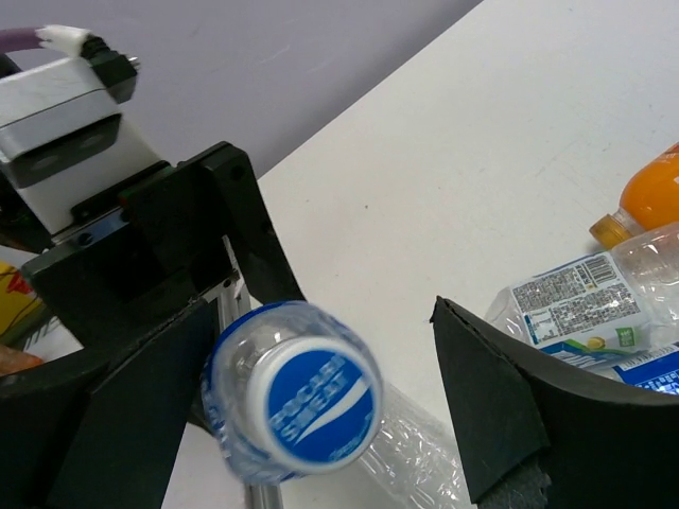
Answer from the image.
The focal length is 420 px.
Q1. Is the orange bottle near 649,200 less than 6.2 inches from where the fingers end? True or false?
A1. False

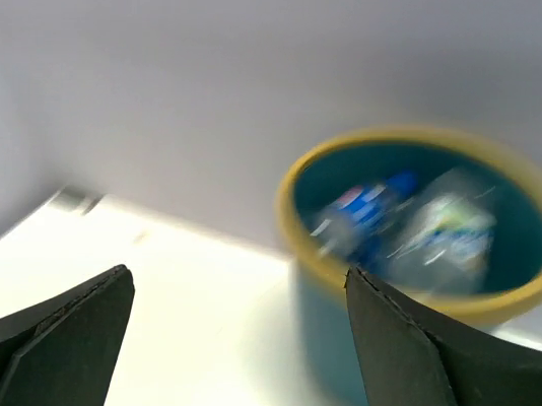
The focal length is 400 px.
Q2. Is the teal bin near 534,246 less than 25 inches from where the fingers end? True or false?
A2. True

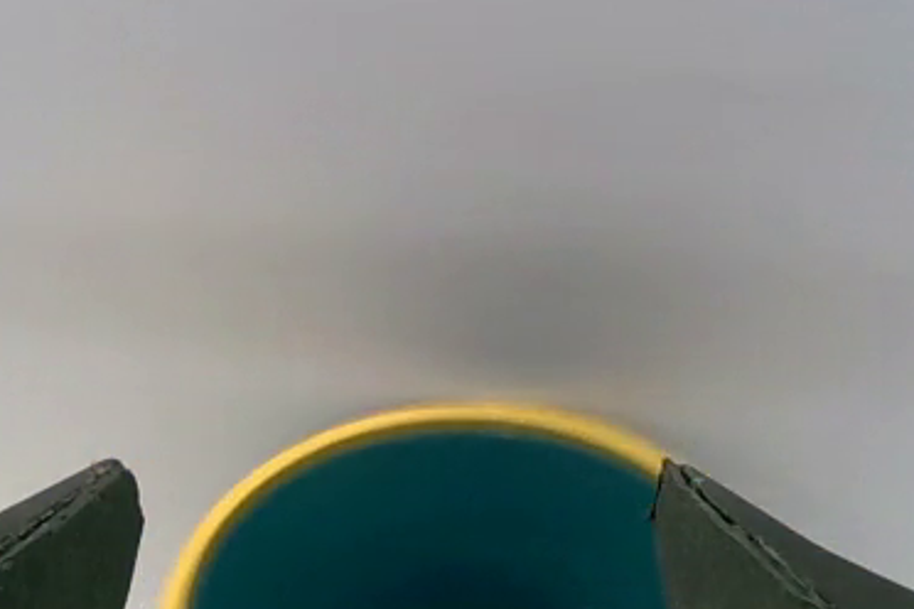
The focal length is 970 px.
Q3. Is the teal bin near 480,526 less than 10 inches from where the fingers end? True or false?
A3. False

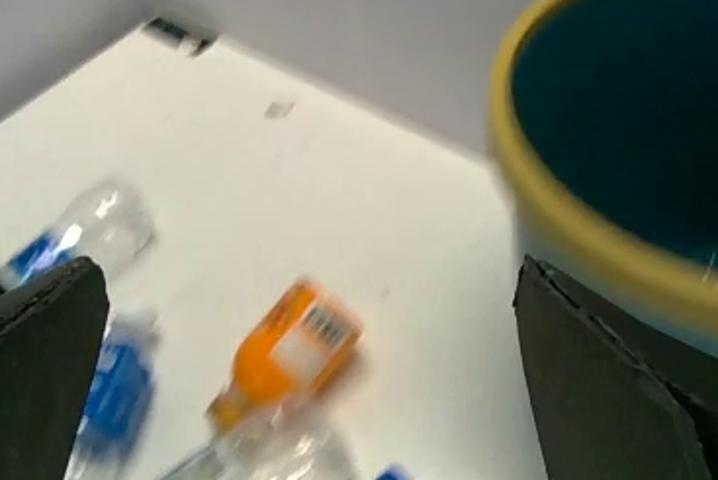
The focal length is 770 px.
Q4. Is the orange bottle less than 20 inches from where the fingers end? True or false?
A4. True

